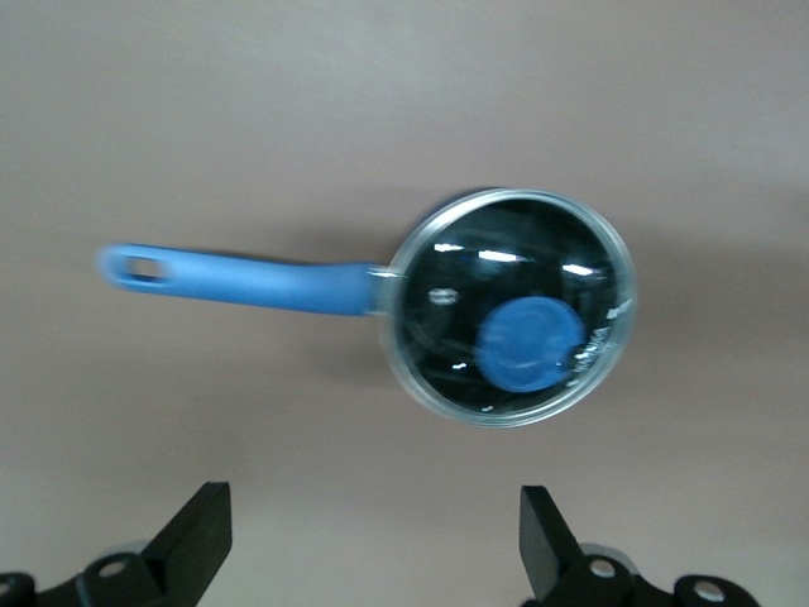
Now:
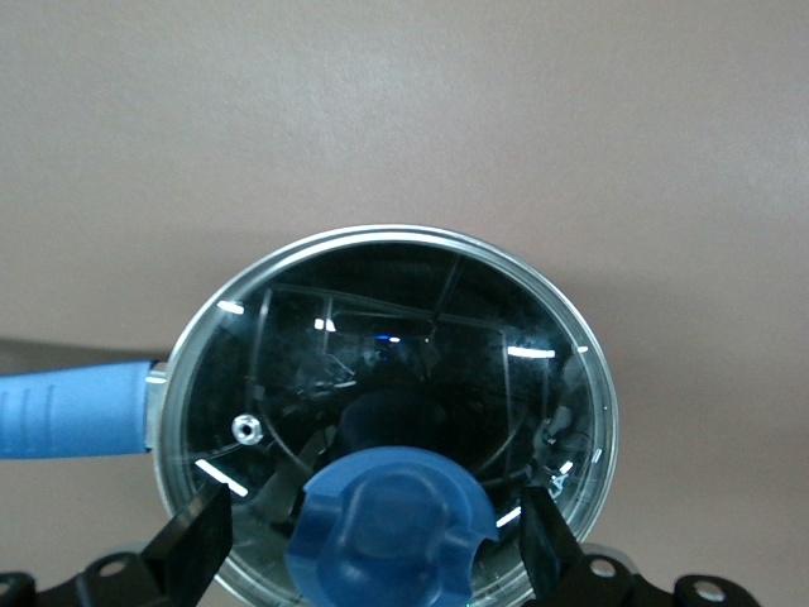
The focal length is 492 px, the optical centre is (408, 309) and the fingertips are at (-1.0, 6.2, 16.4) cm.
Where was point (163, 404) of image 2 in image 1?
[394, 284]
